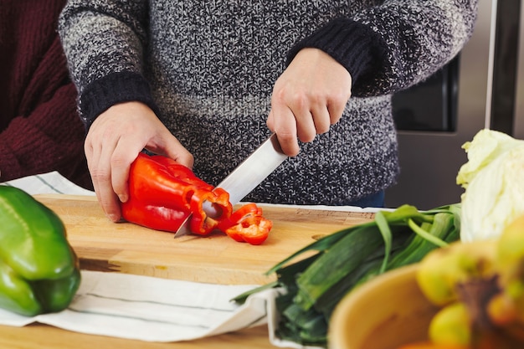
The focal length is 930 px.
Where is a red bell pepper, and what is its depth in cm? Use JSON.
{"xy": [186, 198], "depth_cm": 113.1}
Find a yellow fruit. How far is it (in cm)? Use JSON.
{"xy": [454, 269], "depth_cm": 64.5}
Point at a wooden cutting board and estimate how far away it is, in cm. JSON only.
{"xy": [191, 249], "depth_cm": 106.4}
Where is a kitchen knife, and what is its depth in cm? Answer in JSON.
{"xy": [246, 176], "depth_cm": 114.1}
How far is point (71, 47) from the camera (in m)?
1.32
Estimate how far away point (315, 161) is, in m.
1.31
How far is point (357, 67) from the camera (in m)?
1.11
